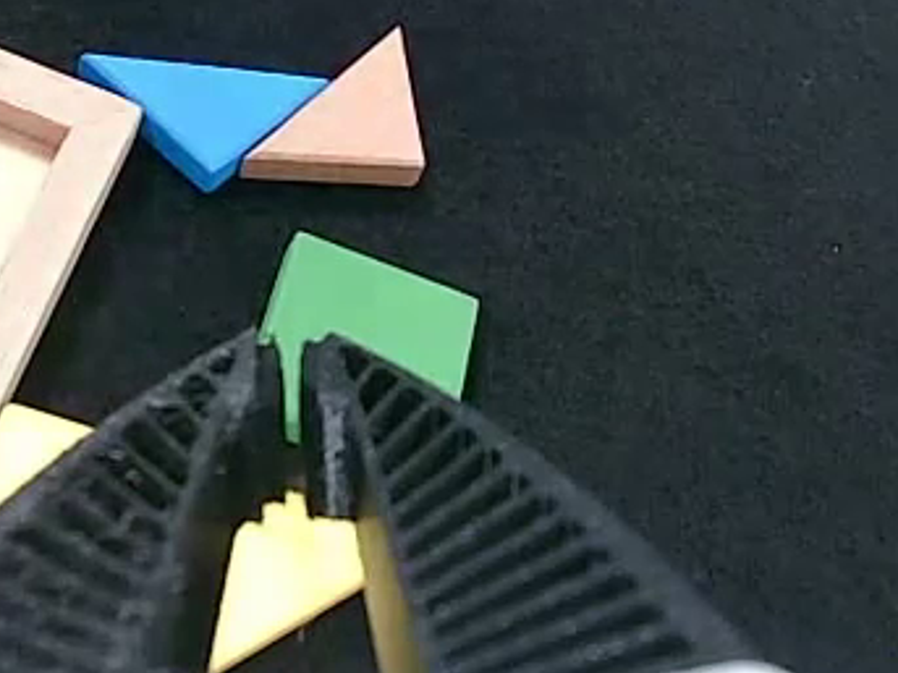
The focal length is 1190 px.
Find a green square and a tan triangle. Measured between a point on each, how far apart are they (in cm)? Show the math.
Green square: at (380, 310), depth: about 19.6 cm
Tan triangle: at (352, 134), depth: about 21.5 cm
Offset in the image plane: about 3.0 cm
Depth offset = 21.5 - 19.6 = 1.9 cm
Distance = sqrt(offset in the image plane^2 + depth offset^2) = sqrt(3.0^2 + 1.9^2) = 3.6 cm
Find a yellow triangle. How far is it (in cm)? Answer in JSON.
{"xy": [276, 574], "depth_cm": 17.8}
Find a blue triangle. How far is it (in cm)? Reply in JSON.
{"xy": [192, 106], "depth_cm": 20.9}
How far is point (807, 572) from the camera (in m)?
0.205
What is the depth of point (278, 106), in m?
0.213
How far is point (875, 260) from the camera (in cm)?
24.5
